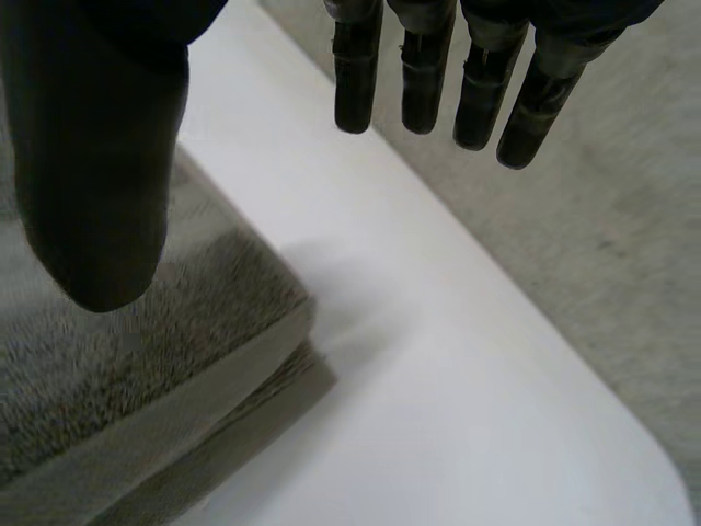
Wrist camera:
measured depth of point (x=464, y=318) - 39 cm.
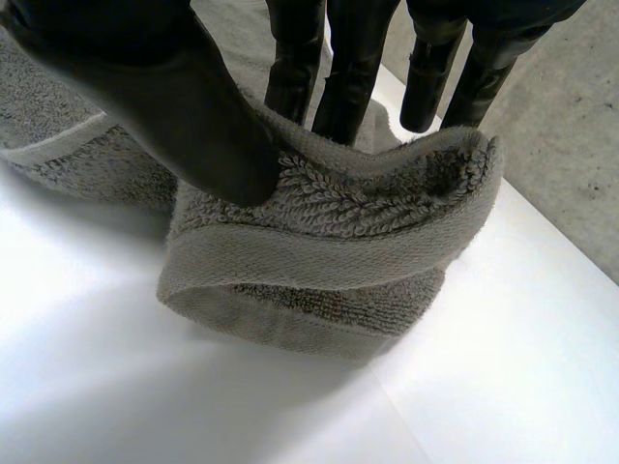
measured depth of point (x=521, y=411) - 27 cm.
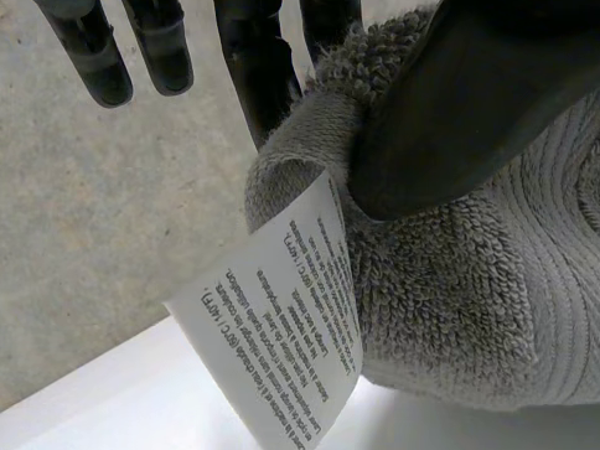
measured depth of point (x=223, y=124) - 65 cm.
